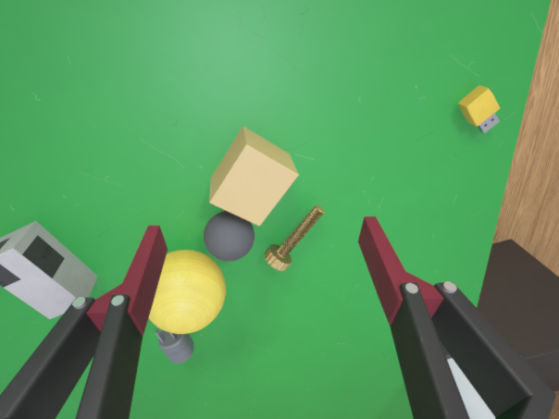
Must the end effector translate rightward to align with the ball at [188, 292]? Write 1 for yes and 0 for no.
0
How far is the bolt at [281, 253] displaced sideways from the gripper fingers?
Around 2cm right.
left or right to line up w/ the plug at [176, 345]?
Going by the photo, left.
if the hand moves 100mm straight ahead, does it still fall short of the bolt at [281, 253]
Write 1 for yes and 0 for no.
0
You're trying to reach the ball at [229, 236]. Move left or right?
Looks like left.
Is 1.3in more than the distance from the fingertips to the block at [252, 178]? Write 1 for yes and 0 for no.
0
